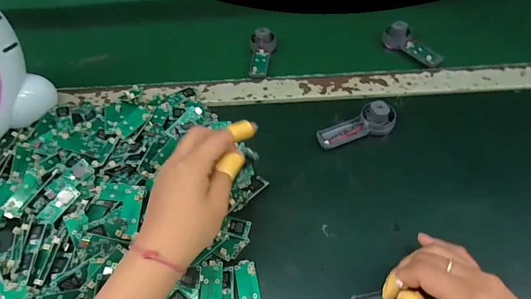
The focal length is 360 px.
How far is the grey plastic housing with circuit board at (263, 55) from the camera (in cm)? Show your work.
Endpoints: (264, 27), (261, 77)
Physical size ≈ 7.1 cm
Size in pixels = √((264 − 261)² + (77 − 27)²) = 50 px
Depth = focal length × physical size ÷ size in pixels = 360 × 7.1 ÷ 50 = 51.1 cm
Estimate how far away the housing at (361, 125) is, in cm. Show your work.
Endpoints: (316, 134), (396, 113)
Physical size ≈ 9.4 cm
Size in pixels = √((396 − 316)² + (134 − 113)²) = 83 px
Depth = focal length × physical size ÷ size in pixels = 360 × 9.4 ÷ 83 = 40.8 cm
